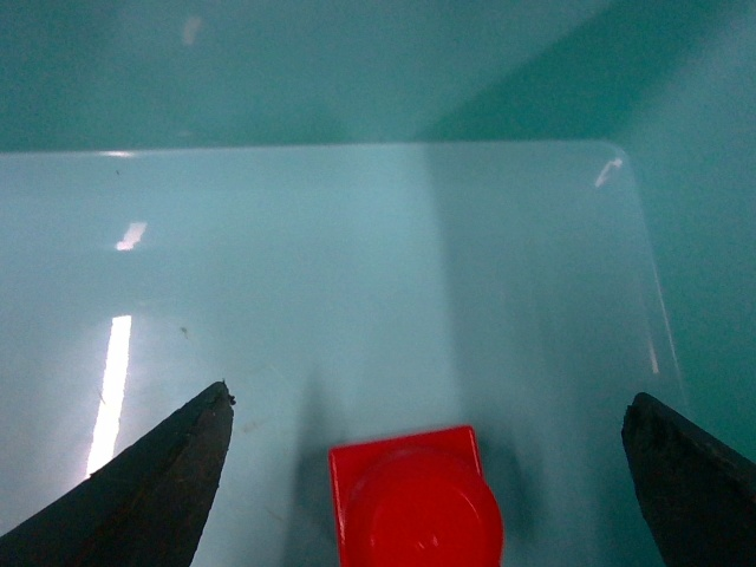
(1) Is the blue box at <356, 261> located right or left of the gripper in the camera view?
Solution: Left
(2) From the red block at <414, 502>, which vertical direction in the image leads to the blue box at <356, 261>? Say up or down.
Solution: Up
